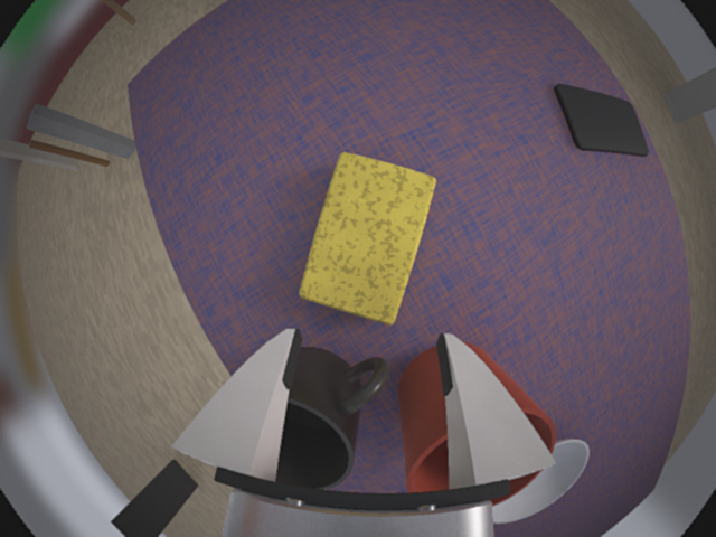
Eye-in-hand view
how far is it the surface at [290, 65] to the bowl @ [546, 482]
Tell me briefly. That's roughly 566 mm.
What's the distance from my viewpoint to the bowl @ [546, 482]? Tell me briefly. Roughly 192 mm.
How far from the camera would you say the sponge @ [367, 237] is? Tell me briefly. I'd say 171 mm.
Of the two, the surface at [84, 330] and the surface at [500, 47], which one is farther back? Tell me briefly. The surface at [84, 330], it's more distant.
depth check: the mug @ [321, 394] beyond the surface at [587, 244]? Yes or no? no
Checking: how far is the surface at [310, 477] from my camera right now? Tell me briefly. 146 mm.
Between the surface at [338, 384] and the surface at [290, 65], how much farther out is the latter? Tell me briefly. Roughly 26 mm.
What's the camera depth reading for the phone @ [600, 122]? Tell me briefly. The depth is 161 mm.
